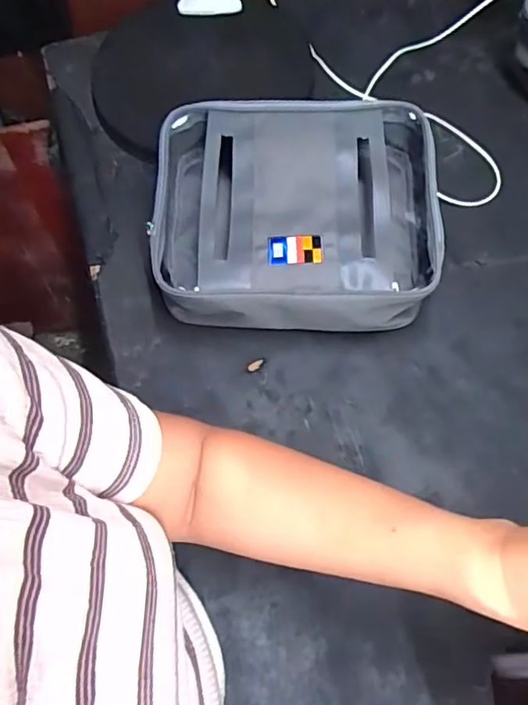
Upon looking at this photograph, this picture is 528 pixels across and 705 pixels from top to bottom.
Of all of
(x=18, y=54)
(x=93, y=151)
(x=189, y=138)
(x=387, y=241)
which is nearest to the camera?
(x=387, y=241)

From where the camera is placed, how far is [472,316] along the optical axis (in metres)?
0.568

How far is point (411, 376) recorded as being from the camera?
537mm

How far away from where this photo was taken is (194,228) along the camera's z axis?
0.603m

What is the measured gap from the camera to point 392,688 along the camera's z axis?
42.4 centimetres

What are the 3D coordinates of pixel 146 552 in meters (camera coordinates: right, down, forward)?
(-0.060, 0.103, 0.286)

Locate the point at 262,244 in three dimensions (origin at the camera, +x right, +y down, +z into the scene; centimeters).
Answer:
(-0.2, -10.1, 51.9)

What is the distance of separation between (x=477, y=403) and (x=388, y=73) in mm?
449

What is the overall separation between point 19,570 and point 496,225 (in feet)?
1.918

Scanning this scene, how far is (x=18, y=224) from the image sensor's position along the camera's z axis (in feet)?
3.678

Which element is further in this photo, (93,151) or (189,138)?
(93,151)

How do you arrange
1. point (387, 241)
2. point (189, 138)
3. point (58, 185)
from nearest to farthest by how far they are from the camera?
point (387, 241)
point (189, 138)
point (58, 185)

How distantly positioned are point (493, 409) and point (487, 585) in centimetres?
29.5

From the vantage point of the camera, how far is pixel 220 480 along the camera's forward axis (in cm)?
34.5

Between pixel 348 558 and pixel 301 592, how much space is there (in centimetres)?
17.3

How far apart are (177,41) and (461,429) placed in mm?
606

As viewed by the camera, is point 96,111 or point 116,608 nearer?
point 116,608

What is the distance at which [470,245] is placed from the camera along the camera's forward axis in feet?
1.996

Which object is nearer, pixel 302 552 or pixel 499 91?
pixel 302 552

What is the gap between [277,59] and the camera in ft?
2.486

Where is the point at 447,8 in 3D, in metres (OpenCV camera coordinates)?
(0.259, -0.484, 0.784)

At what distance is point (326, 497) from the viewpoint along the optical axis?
31.9 centimetres

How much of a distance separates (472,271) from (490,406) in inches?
6.08
